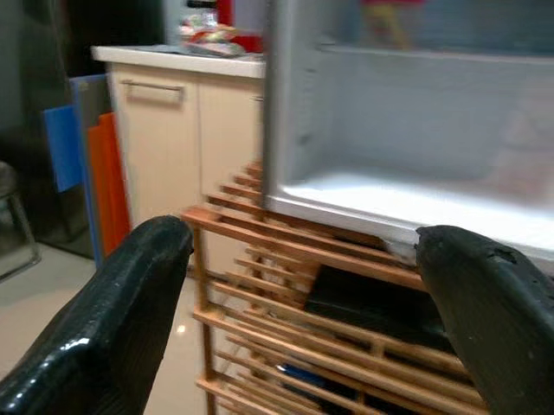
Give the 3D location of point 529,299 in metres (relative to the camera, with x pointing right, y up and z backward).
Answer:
(0.045, -0.017, -0.063)

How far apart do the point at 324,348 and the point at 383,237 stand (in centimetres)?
19.6

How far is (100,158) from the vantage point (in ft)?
3.68

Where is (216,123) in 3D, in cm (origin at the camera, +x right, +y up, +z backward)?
(-17.1, 22.6, -97.9)

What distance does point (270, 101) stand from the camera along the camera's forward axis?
438 mm

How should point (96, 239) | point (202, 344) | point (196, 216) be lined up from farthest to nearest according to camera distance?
point (96, 239) > point (202, 344) > point (196, 216)

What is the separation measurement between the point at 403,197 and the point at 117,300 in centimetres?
47.9

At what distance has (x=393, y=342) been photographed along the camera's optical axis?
522 millimetres

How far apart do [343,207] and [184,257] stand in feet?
1.28

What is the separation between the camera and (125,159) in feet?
3.80

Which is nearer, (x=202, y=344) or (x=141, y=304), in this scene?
(x=141, y=304)

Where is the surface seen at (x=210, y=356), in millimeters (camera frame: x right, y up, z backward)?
(-128, -292, -663)

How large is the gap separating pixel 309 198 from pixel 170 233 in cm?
40.2

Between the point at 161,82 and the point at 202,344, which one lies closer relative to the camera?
the point at 202,344

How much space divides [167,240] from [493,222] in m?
0.46

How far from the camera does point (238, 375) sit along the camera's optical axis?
2.515 feet

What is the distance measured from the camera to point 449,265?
0.279 feet

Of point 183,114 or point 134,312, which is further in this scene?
point 183,114

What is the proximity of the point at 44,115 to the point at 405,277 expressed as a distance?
41.37 inches

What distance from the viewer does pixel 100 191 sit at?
1161 mm

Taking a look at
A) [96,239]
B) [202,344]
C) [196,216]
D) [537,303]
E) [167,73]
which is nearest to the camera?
[537,303]

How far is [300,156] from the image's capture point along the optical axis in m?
0.54

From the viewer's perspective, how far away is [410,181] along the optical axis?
538 mm
